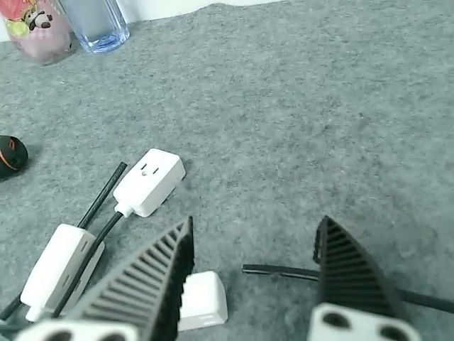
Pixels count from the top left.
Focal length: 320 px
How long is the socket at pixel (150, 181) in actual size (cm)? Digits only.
5.5
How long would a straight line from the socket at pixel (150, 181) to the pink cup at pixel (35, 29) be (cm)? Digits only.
26.0
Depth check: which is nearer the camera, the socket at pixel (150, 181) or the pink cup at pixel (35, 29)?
socket
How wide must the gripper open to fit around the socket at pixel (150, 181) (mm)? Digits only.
33
